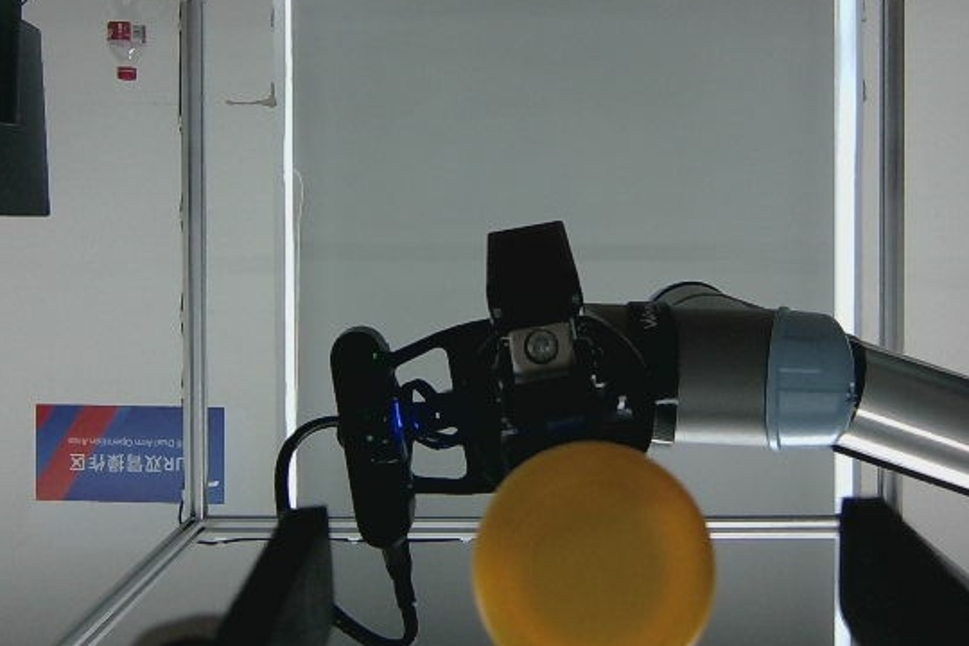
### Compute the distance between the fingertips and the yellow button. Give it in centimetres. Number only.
2.7

